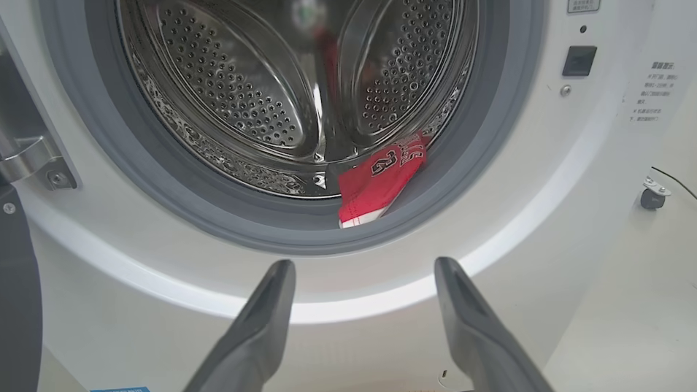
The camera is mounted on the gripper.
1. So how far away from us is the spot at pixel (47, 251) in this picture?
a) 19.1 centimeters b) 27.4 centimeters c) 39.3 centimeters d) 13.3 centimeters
b
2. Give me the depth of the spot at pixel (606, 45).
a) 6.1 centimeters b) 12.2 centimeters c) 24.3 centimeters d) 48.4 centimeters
c
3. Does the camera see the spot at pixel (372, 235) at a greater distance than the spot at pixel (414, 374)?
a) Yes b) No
b
